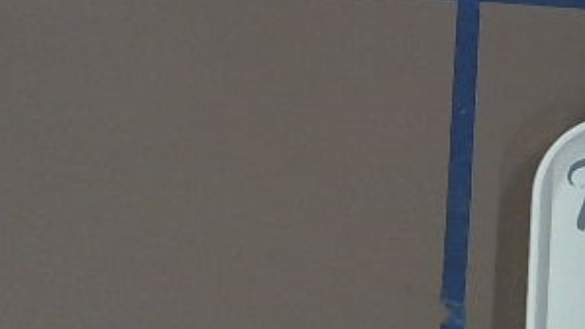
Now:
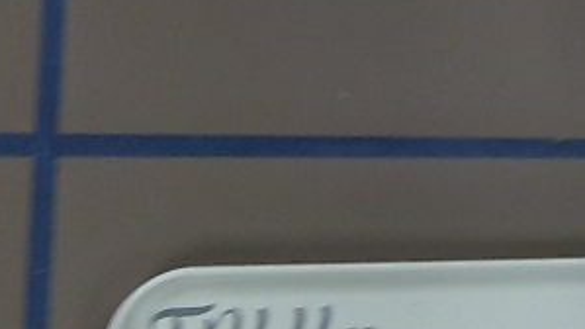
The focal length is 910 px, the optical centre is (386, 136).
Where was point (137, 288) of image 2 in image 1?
[564, 133]
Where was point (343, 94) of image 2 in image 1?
out of view
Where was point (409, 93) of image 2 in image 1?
out of view
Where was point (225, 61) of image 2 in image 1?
out of view
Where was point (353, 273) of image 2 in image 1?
out of view
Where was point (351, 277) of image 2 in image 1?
out of view
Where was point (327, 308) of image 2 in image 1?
out of view
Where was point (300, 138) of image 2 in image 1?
out of view
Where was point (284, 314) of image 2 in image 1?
out of view
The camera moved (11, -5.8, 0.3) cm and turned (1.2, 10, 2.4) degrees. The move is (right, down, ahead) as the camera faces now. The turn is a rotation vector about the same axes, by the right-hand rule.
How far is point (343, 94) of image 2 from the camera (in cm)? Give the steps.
In image 1: out of view, so can't triangulate
Depth ≈ 41.8 cm
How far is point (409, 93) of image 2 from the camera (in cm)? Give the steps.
In image 1: out of view, so can't triangulate
Depth ≈ 42.6 cm
